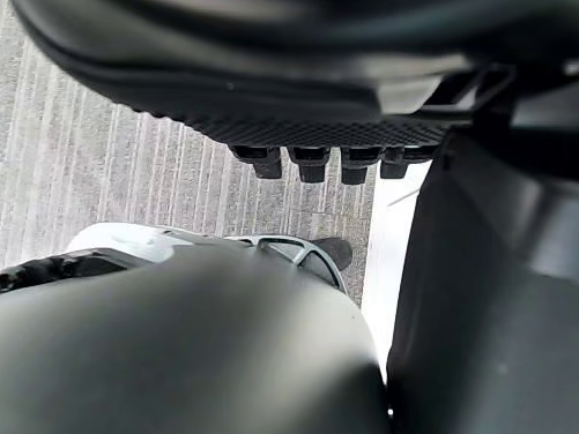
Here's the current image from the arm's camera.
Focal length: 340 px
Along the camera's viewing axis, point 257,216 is 63.8 cm out.
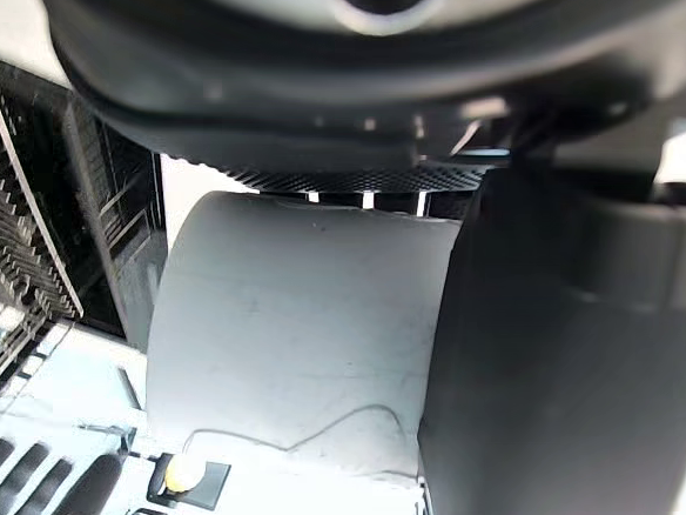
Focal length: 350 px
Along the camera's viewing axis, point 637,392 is 3.7 cm out.
